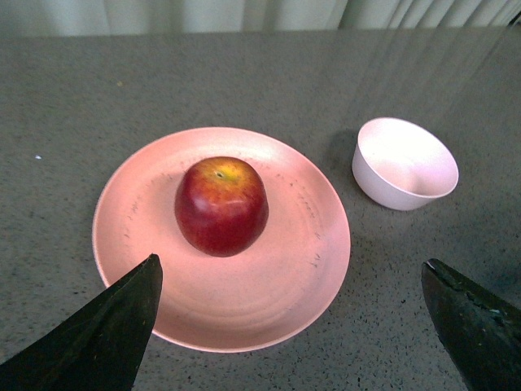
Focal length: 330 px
the apple, width
In cm, please.
It's about 7.3 cm across.

For a two-finger grasp, how wide is the bowl at 404,167? In cm, please.
Close to 11.4 cm.

Which one is less deep in the scene, the plate or the bowl at 404,167?
The plate is nearer the lens.

Work out how far the apple is from the camera's viewpoint. In cm, please.
Approximately 23.8 cm.

